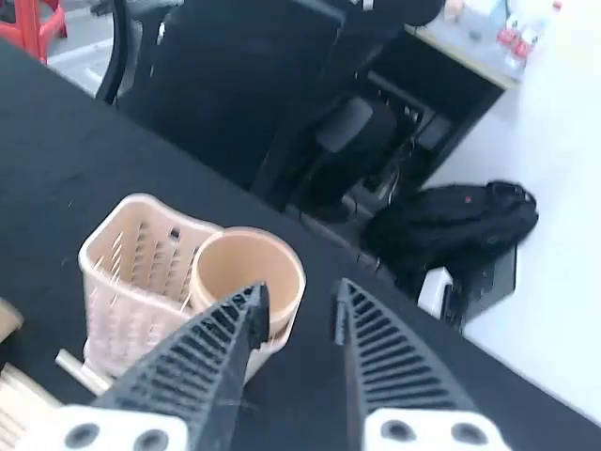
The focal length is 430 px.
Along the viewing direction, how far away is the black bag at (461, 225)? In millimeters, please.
1180 mm

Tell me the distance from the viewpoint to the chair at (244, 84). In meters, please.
0.689 m

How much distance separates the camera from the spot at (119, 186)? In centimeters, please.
50.0 cm

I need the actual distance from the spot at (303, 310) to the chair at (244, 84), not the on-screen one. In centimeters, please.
39.4 cm

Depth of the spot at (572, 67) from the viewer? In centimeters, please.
113.9 cm

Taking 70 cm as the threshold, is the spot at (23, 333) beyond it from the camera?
no

